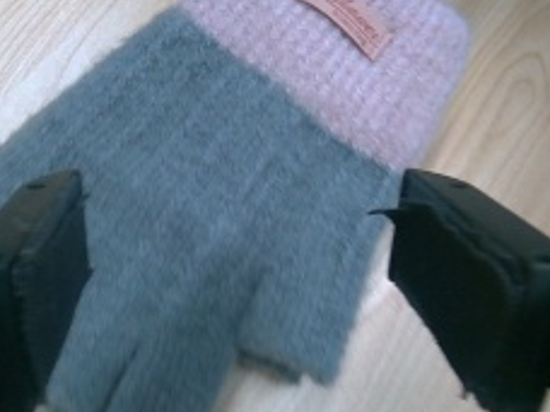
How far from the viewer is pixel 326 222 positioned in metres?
0.16

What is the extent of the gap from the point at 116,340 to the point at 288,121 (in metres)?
0.08

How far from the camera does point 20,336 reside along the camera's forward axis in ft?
0.22

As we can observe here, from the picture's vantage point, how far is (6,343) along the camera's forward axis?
2.64 inches

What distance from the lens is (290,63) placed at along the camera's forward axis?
0.17 m

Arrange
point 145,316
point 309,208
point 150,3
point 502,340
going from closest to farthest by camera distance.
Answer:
1. point 502,340
2. point 145,316
3. point 309,208
4. point 150,3

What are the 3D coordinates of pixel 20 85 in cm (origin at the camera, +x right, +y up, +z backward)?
(-8.2, 3.9, -16.0)

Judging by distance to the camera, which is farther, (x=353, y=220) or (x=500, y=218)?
(x=353, y=220)

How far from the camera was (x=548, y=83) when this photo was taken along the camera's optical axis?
220 mm

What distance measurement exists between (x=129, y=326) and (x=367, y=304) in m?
0.07

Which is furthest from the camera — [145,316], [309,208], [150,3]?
[150,3]

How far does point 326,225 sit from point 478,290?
0.269 ft

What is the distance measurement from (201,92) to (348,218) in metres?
0.06

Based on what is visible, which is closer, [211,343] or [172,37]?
[211,343]

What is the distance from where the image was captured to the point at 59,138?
14.7 centimetres

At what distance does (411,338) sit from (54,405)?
0.354ft

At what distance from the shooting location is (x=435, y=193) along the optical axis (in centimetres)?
9.6

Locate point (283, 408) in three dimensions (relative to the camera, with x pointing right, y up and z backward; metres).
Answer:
(0.002, -0.059, -0.151)

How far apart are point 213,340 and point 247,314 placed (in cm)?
1.2

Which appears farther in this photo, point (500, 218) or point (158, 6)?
point (158, 6)

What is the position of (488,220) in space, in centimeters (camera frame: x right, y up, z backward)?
(3.3, -0.2, -8.6)

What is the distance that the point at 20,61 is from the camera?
163mm

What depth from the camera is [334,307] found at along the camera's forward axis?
15.8 centimetres
